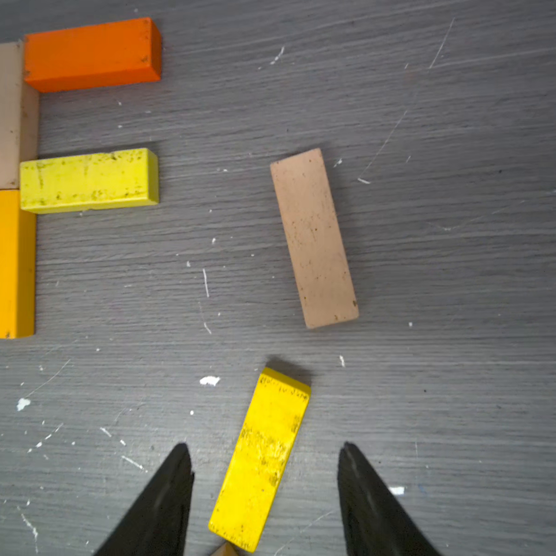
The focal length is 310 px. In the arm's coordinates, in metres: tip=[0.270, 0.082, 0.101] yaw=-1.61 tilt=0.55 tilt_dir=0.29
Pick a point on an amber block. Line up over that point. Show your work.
Amber block: at (6, 265)
Spot straight below the gripper: (301, 386)
Offset right in the picture ~ -0.196 m
Offset up in the picture ~ 0.065 m
Picture right, in the arm's axes = (cos(yaw), sin(yaw)) = (cos(-1.61), sin(-1.61)) = (-0.039, -0.999)
Picture up, in the arm's axes = (-sin(yaw), cos(yaw)) = (0.999, -0.039)
Move = offset right * picture right + offset up * picture up = -0.196 * (-0.039, -0.999) + 0.065 * (0.999, -0.039) = (0.073, 0.193) m
Target = tip + move = (0.270, 0.082) + (0.073, 0.193) = (0.343, 0.275) m
Distance to move = sqrt(0.073**2 + 0.193**2) = 0.206 m
Lined up to begin with (within 0.02 m)? 0.206 >= 0.02, so no
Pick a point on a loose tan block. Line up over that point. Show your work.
Loose tan block: at (313, 239)
Spot straight below the gripper: (301, 386)
Offset right in the picture ~ 0.008 m
Offset up in the picture ~ 0.076 m
Picture right, in the arm's axes = (cos(yaw), sin(yaw)) = (cos(-1.61), sin(-1.61)) = (-0.039, -0.999)
Picture up, in the arm's axes = (-sin(yaw), cos(yaw)) = (0.999, -0.039)
Move = offset right * picture right + offset up * picture up = 0.008 * (-0.039, -0.999) + 0.076 * (0.999, -0.039) = (0.076, -0.011) m
Target = tip + move = (0.270, 0.082) + (0.076, -0.011) = (0.346, 0.071) m
Distance to move = sqrt(0.076**2 + (-0.011)**2) = 0.077 m
Lined up to begin with (within 0.02 m)? 0.077 >= 0.02, so no
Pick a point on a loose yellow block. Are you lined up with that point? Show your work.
Loose yellow block: at (278, 409)
Spot straight below the gripper: (301, 386)
Offset right in the picture ~ -0.013 m
Offset up in the picture ~ -0.013 m
Picture right, in the arm's axes = (cos(yaw), sin(yaw)) = (cos(-1.61), sin(-1.61)) = (-0.039, -0.999)
Picture up, in the arm's axes = (-sin(yaw), cos(yaw)) = (0.999, -0.039)
Move = offset right * picture right + offset up * picture up = -0.013 * (-0.039, -0.999) + (-0.013) * (0.999, -0.039) = (-0.012, 0.013) m
Target = tip + move = (0.270, 0.082) + (-0.012, 0.013) = (0.258, 0.095) m
Distance to move = sqrt((-0.012)**2 + 0.013**2) = 0.018 m
Lined up (within 0.02 m)? 0.018 < 0.02, so yes
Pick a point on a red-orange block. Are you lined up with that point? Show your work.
Red-orange block: at (92, 53)
Spot straight below the gripper: (301, 386)
Offset right in the picture ~ -0.132 m
Offset up in the picture ~ 0.191 m
Picture right, in the arm's axes = (cos(yaw), sin(yaw)) = (cos(-1.61), sin(-1.61)) = (-0.039, -0.999)
Picture up, in the arm's axes = (-sin(yaw), cos(yaw)) = (0.999, -0.039)
Move = offset right * picture right + offset up * picture up = -0.132 * (-0.039, -0.999) + 0.191 * (0.999, -0.039) = (0.196, 0.124) m
Target = tip + move = (0.270, 0.082) + (0.196, 0.124) = (0.466, 0.206) m
Distance to move = sqrt(0.196**2 + 0.124**2) = 0.232 m
Lined up (within 0.02 m)? 0.232 >= 0.02, so no
